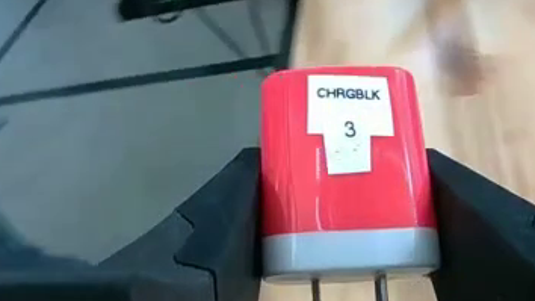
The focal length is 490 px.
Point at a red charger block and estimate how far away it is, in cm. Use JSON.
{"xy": [348, 201], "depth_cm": 8.7}
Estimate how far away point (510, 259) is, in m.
0.066
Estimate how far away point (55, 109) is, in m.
2.151
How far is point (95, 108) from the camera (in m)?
2.068
